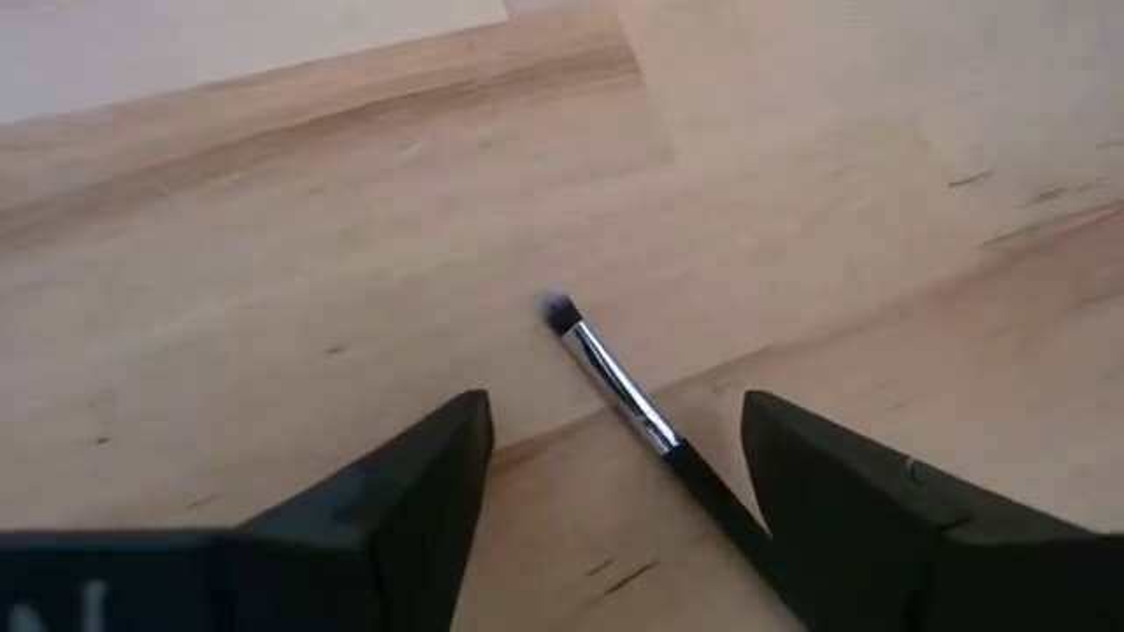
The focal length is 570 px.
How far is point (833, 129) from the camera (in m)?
0.14
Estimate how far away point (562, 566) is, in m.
0.10
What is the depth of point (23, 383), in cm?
9.7
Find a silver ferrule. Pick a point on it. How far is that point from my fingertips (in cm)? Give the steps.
Where the fingertips would meet: at (619, 420), depth ≈ 11.0 cm
Silver ferrule: at (583, 343), depth ≈ 11.4 cm
Forward = object depth - fingertip depth = 11.4 - 11.0 = 0.4 cm
Right of the fingertips ≈ -0.7 cm
Down from the fingertips ≈ -1.5 cm
Total distance = √(forward² + right² + down²) = √(0.4² + (-0.7)² + (-1.5)²) = 1.7 cm
